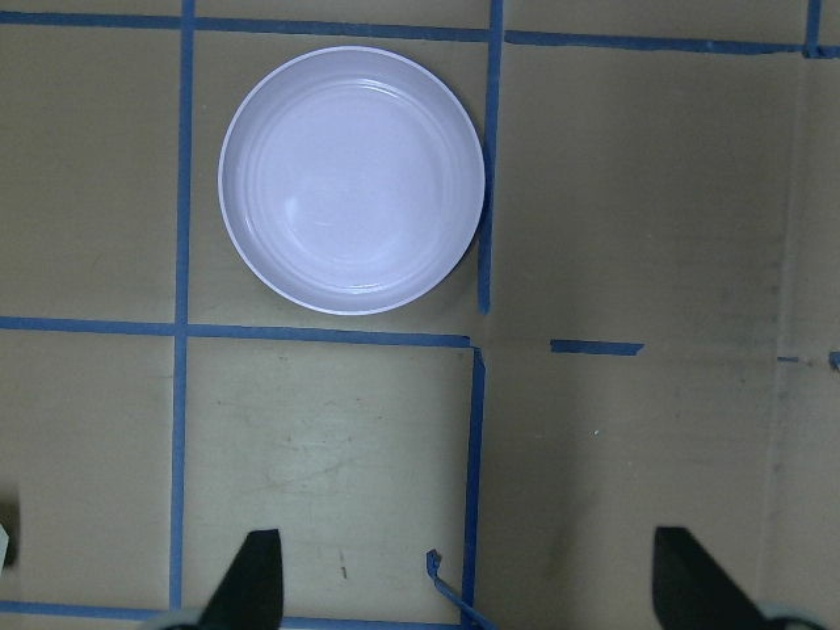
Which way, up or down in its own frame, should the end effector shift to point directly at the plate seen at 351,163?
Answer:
Up
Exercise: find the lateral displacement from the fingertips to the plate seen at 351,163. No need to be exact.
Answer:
7 centimeters left
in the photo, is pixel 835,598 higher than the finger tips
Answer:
No
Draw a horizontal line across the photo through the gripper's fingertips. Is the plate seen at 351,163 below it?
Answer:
No
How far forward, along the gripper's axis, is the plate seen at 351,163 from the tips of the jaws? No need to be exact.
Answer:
Approximately 33 centimeters
